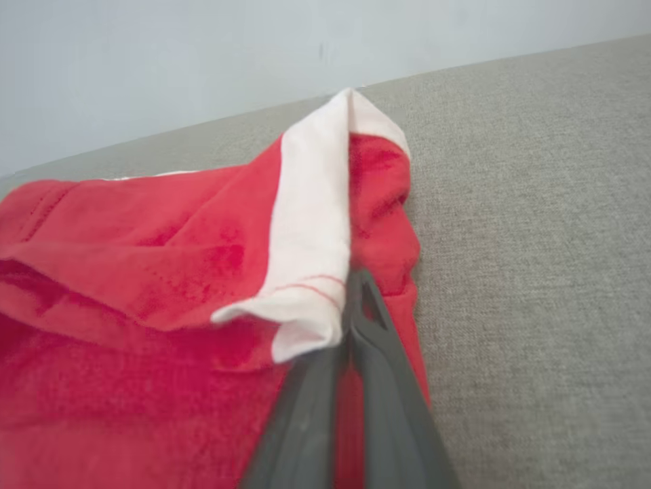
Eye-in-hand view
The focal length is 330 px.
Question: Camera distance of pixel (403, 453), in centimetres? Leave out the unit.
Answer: 5.2

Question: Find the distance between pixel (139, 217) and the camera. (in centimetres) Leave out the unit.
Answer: 14.3

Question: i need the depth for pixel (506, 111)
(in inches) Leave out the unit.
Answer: 7.8

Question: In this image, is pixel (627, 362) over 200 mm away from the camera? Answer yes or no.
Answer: no

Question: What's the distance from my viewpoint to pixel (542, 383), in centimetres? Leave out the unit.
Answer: 9.2

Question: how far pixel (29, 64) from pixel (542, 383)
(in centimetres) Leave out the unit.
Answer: 71.9

